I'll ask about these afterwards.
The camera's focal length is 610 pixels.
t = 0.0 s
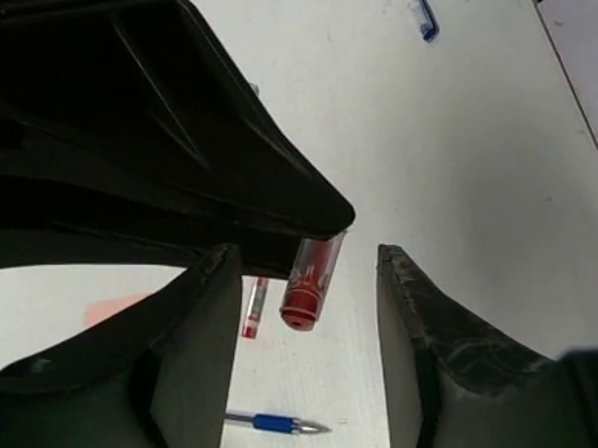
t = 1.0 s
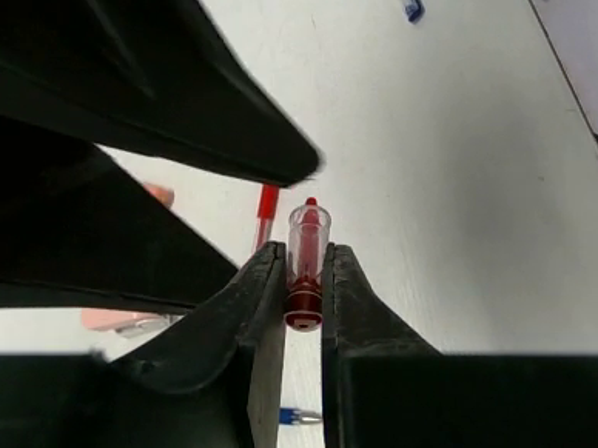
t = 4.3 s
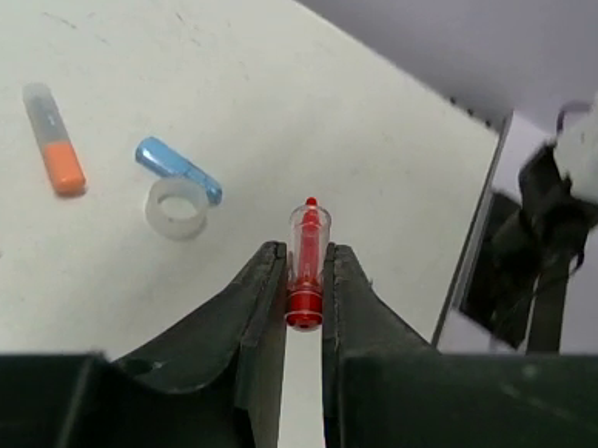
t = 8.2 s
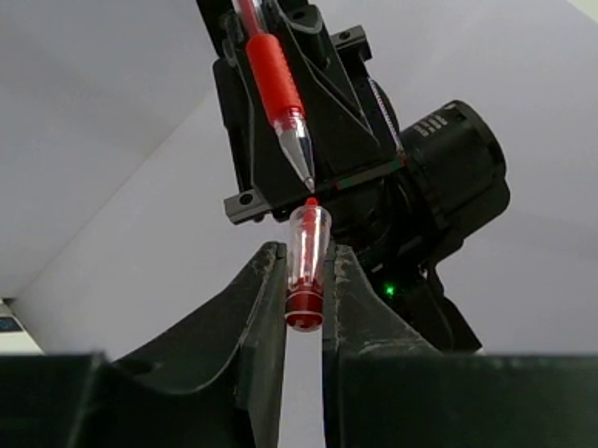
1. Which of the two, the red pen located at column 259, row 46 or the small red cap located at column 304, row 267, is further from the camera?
The red pen
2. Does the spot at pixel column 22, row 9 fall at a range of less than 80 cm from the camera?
Yep
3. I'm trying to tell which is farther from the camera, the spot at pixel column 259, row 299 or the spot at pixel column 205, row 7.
The spot at pixel column 205, row 7
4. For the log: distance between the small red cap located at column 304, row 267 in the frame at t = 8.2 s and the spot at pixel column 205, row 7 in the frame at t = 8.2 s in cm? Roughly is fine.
23 cm
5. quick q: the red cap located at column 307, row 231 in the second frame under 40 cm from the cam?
Yep
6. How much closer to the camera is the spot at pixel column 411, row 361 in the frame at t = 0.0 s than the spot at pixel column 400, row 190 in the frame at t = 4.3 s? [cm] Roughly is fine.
58 cm
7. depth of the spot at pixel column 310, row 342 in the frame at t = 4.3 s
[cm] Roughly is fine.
50 cm
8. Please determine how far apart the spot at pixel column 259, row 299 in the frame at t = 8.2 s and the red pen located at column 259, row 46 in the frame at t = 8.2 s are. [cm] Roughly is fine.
10 cm
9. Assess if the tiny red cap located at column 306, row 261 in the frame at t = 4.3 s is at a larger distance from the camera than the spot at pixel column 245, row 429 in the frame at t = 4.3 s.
Yep
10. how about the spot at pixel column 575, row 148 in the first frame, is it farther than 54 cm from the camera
Nope
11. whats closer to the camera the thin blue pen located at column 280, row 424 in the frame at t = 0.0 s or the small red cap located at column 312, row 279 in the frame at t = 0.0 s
The small red cap
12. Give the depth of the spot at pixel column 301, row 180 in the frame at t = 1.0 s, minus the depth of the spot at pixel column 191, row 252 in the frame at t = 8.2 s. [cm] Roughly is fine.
-84 cm
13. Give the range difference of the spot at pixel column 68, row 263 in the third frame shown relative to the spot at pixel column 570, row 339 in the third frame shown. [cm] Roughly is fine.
-16 cm
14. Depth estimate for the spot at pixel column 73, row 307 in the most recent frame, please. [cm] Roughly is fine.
101 cm
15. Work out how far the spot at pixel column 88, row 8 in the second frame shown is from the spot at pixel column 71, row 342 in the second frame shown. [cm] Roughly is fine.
47 cm
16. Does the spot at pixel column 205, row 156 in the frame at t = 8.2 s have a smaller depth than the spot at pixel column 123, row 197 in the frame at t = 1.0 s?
Nope
